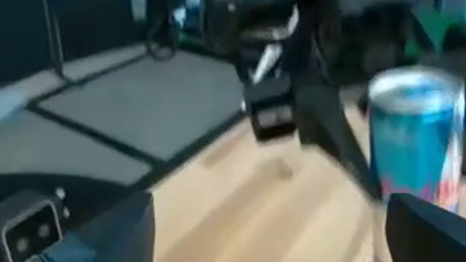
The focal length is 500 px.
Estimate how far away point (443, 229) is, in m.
0.085
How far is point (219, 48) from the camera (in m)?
0.386
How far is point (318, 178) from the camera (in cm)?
49.3
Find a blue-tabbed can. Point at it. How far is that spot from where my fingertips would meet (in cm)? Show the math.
Where the fingertips would meet: pixel (284, 224), depth ≈ 10.9 cm
Blue-tabbed can: pixel (414, 92), depth ≈ 28.2 cm
Forward = object depth − fingertip depth = 28.2 − 10.9 = 17.3 cm
Right of the fingertips ≈ 9.1 cm
Down from the fingertips ≈ -4.5 cm
Total distance = √(forward² + right² + down²) = √(17.3² + 9.1² + (-4.5)²) = 20.1 cm
